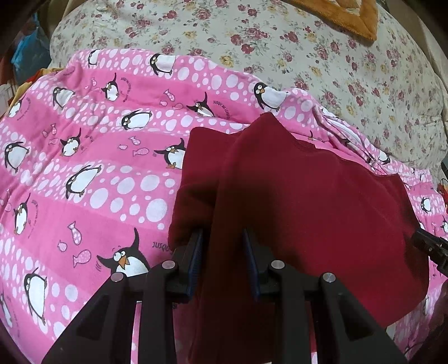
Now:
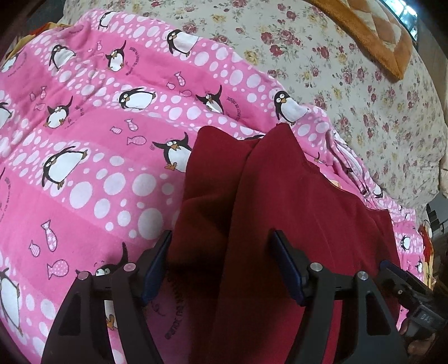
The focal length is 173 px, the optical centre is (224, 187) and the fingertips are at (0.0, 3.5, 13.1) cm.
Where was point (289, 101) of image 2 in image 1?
[268, 90]
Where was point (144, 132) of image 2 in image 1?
[146, 144]
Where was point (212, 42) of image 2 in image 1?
[189, 57]
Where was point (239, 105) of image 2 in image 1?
[225, 105]
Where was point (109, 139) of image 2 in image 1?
[118, 155]
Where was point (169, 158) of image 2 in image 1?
[169, 160]
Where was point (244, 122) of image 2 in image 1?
[234, 119]
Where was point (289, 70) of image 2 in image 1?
[263, 63]
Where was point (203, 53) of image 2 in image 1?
[183, 69]
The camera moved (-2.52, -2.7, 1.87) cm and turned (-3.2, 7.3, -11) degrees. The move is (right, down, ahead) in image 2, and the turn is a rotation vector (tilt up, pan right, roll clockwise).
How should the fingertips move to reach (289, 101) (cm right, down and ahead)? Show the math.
Same point in image 1: (268, 90)
Lens distortion: noticeable, but triangulation still works here
With the camera's turn undone = (268, 90) rotated by (3.2, -7.3, 11) degrees = (265, 88)
Disparity in x = 265 − 289 = -24 px
Pixels from centre = 265 − 224 = 41 px
Depth = (focal length × move right − pixels from centre × move ahead) ÷ disparity = (173 × (-2.52) − 41 × 1.87) ÷ (-24) = (-435.96 − 76.67) ÷ (-24) = -512.63 ÷ (-24) = 21.4 cm
Right of the camera ≈ 9.5 cm
Down from the camera ≈ -12.4 cm
From the fingertips = (right, down, depth) − fingertips = (9.5, -12.4, 21.4) − (0.0, 3.5, 13.1) = (9.5, -15.9, 8.3) cm
Is that point where the fingertips would close? no
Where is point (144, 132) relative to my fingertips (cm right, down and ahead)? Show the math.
Same point in image 1: (146, 144)
Lens distortion: noticeable, but triangulation still works here
With the camera's turn undone = (146, 144) rotated by (3.2, -7.3, 11) degrees = (128, 113)
Disparity in y = 113 − 132 = -19 px
Pixels from centre = 113 − 187 = -74 px
Depth = (focal length × move down − pixels from centre × move ahead) ÷ disparity = (173 × (-2.7) − (-74) × 1.87) ÷ (-19) = (-467.1 − (-138.38)) ÷ (-19) = -328.72 ÷ (-19) = 17.3 cm
Right of the camera ≈ -9.0 cm
Down from the camera ≈ -6.3 cm
From the fingertips = (right, down, depth) − fingertips = (-9.0, -6.3, 17.3) − (0.0, 3.5, 13.1) = (-9.0, -9.8, 4.2) cm
Is that point where the fingertips would close? no
